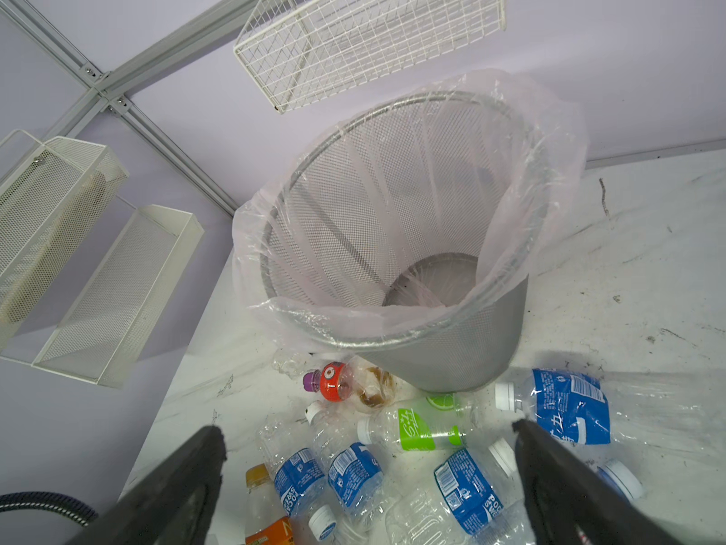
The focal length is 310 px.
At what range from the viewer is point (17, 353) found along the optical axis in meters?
0.518

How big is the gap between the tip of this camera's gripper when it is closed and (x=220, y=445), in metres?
0.044

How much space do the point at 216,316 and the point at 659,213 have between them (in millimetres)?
851

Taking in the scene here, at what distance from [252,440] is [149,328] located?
27.6cm

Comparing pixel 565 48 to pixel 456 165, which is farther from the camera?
pixel 565 48

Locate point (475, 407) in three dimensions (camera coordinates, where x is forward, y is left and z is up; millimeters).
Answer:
(393, -143, -159)

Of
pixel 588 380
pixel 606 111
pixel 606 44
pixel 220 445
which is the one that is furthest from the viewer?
pixel 606 111

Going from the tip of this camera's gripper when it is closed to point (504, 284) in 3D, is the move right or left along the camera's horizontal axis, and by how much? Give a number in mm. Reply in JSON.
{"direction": "right", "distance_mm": 91}

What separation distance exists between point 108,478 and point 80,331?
292 mm

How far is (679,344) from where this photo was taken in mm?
356

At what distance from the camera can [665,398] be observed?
340 mm

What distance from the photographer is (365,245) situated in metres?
0.457

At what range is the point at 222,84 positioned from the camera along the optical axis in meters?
0.566

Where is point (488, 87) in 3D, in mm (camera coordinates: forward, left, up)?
(272, -114, 157)

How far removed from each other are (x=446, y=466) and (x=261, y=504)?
0.282 metres

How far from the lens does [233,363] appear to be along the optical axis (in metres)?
0.644

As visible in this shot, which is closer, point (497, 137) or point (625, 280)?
point (497, 137)

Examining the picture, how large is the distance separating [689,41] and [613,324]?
0.340 metres

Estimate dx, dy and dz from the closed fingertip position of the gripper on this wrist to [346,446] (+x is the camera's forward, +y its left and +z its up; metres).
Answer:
(0.318, 0.021, -0.168)

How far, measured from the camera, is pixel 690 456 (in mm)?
313

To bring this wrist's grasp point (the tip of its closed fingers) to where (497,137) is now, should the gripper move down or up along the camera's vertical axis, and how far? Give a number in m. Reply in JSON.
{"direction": "up", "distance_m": 0.167}

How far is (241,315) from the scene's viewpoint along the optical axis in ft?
2.312

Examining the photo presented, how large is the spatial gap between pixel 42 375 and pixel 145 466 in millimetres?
242

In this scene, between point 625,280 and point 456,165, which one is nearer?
point 456,165

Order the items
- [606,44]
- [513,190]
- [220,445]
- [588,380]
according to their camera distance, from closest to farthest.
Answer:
[220,445], [513,190], [588,380], [606,44]

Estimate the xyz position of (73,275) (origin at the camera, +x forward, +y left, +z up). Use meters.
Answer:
(0.580, 0.545, -0.004)

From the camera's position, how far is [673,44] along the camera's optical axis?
374 mm
